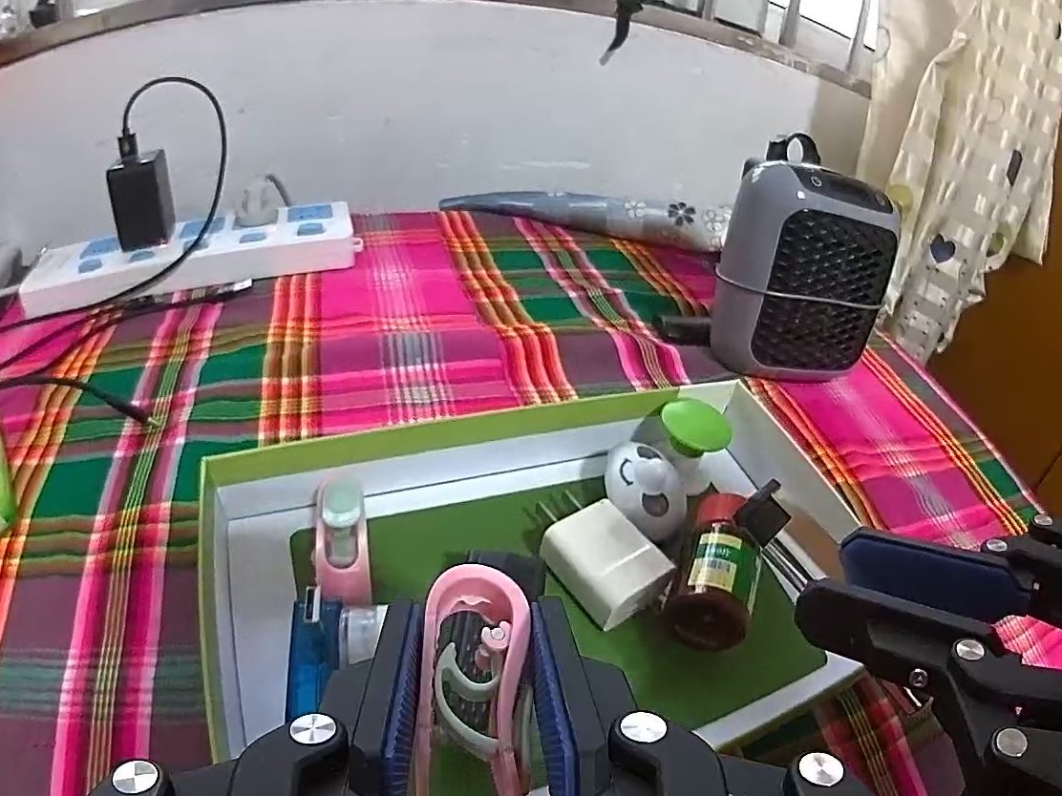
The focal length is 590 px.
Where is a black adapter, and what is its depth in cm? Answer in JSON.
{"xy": [142, 196], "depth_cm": 32.6}
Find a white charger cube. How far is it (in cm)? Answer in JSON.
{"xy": [605, 565], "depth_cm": 19.6}
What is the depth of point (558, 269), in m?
0.409
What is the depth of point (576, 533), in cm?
20.6
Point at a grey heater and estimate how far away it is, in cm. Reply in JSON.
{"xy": [804, 273], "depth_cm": 27.1}
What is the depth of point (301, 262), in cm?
37.2
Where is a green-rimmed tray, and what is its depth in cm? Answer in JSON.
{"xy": [243, 465], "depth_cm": 20.6}
